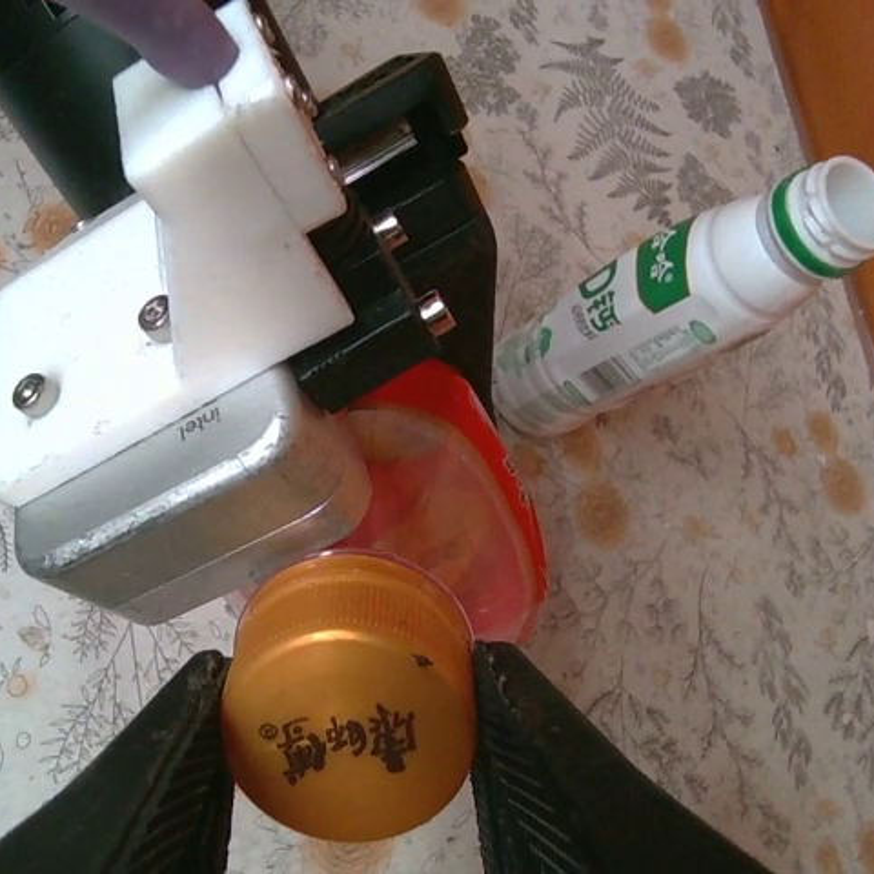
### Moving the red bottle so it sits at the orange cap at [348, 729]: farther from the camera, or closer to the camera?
closer

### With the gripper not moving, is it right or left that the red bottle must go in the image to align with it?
left

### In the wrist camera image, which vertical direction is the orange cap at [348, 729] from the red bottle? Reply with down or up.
down

